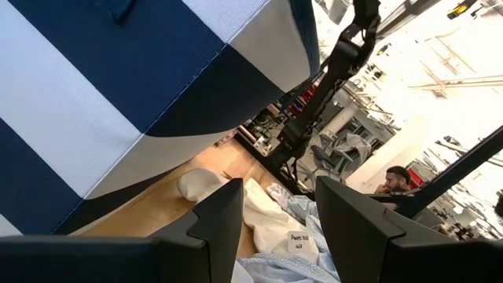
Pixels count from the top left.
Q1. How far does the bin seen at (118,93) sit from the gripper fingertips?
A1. 10.0 centimetres.

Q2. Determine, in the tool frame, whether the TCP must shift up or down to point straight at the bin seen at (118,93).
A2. Up.

